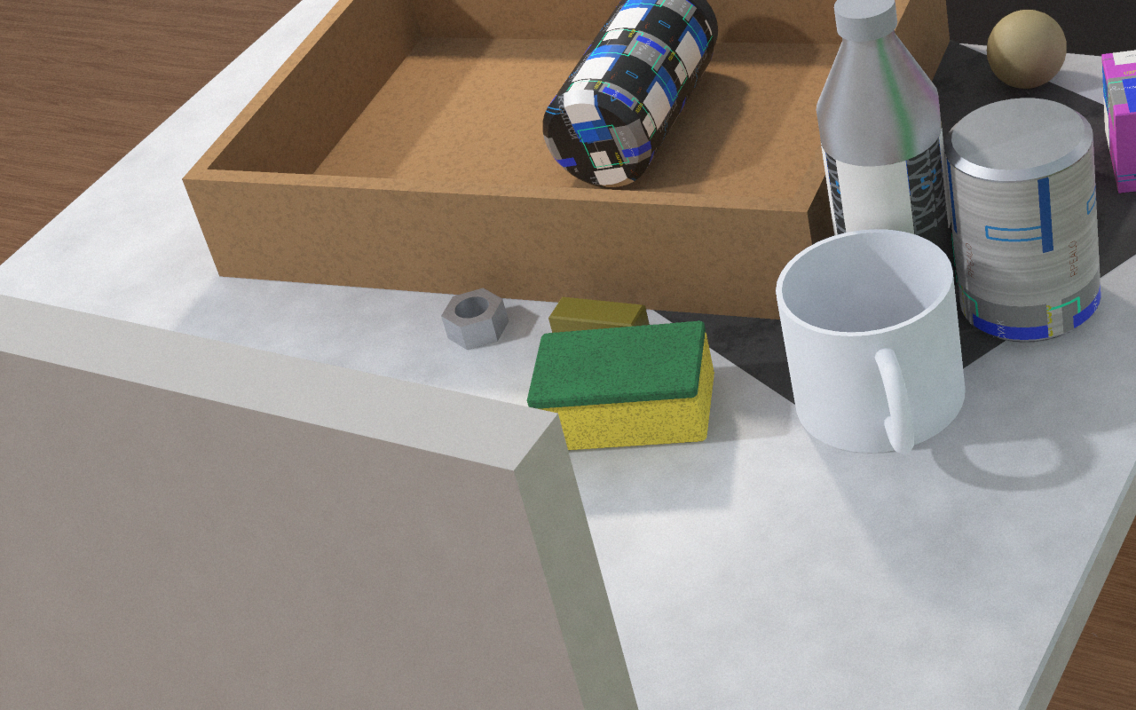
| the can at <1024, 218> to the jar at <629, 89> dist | 0.300 meters |
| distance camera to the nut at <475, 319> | 1.131 meters |
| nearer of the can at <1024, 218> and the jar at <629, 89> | The can |
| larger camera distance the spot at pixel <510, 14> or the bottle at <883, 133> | The spot at pixel <510, 14> |
